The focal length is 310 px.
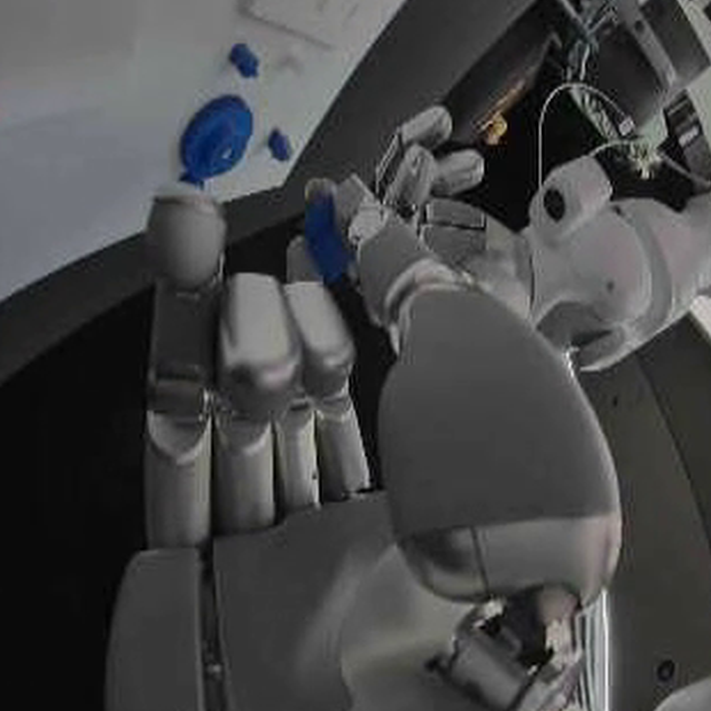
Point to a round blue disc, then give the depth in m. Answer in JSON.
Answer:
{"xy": [214, 134], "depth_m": 0.176}

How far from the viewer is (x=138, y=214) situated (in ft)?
0.627

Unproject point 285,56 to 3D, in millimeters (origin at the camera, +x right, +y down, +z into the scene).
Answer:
(-54, -174, 179)

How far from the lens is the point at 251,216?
1.230 ft

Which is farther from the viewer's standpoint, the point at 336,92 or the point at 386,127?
the point at 386,127

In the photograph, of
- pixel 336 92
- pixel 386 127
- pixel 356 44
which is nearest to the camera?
pixel 356 44

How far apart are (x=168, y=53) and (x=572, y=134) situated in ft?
8.870

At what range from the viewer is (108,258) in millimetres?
204

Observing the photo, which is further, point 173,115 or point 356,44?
point 356,44

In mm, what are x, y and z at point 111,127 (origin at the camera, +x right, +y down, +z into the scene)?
(-135, -95, 118)

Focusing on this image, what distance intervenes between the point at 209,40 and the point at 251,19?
0.028 meters

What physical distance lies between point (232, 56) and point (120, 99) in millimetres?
72

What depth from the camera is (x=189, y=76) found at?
0.135m

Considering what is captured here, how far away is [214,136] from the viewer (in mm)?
178

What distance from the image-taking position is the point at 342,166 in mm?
475

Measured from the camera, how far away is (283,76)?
0.646 feet

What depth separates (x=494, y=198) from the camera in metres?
2.190

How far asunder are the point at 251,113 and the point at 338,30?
0.086 metres
